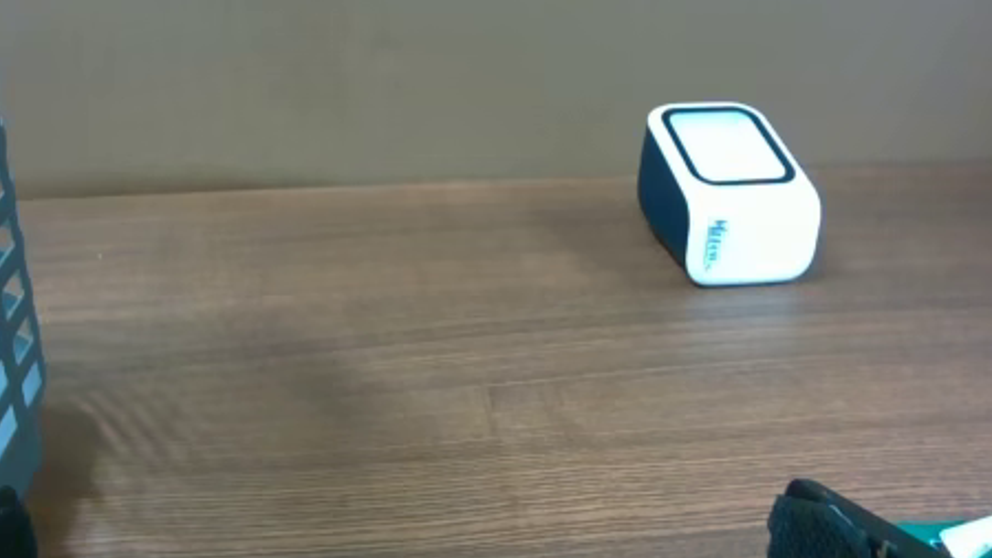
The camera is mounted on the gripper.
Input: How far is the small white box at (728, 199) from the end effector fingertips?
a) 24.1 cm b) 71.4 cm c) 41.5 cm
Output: c
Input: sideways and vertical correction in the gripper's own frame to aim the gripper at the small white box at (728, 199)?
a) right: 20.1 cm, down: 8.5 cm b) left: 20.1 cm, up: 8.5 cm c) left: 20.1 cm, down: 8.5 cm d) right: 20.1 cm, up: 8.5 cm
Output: a
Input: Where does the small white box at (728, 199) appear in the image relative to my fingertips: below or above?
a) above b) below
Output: a
